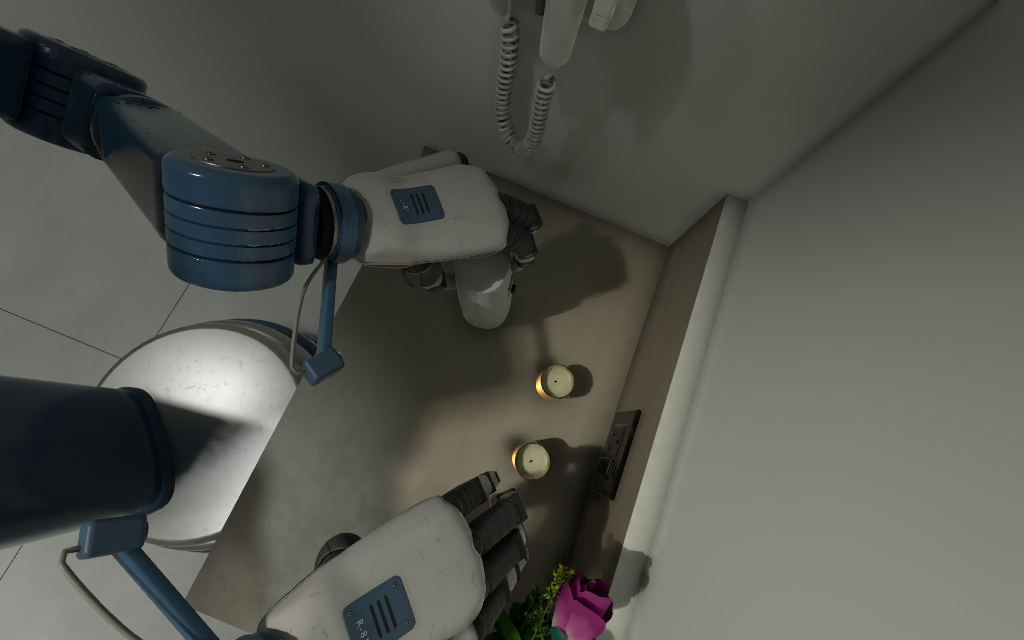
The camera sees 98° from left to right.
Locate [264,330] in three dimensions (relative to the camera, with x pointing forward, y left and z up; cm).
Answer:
(118.5, 66.1, -2.8)

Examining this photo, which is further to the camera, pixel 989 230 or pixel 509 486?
pixel 509 486

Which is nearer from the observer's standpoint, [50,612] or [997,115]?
[997,115]

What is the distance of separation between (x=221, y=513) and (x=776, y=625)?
1130mm

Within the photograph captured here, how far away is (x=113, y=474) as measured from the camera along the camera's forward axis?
0.856 metres

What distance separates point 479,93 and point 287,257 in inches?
15.90

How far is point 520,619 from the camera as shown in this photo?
409 millimetres

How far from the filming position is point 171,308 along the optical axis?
139.6 centimetres

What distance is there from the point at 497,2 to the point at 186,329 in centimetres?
107.4

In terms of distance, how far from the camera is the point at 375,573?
0.287 meters

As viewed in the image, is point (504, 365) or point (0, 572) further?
point (0, 572)

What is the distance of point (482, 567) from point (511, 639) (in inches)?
4.57

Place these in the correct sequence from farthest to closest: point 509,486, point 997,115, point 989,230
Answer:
point 509,486
point 997,115
point 989,230

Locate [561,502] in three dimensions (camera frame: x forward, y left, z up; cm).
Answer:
(65.3, -7.3, -26.8)

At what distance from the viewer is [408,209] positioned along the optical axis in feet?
1.229

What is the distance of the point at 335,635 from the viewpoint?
0.259 meters

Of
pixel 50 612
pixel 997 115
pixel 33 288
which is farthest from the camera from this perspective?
pixel 33 288

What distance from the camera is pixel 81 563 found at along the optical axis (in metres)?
1.212

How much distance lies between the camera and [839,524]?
27.3 cm

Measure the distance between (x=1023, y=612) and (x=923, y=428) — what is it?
0.303 feet

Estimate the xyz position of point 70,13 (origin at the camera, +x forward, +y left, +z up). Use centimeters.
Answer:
(81.7, 81.3, 56.4)

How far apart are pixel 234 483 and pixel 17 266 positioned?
110.5 cm

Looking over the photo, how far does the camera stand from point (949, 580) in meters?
0.207
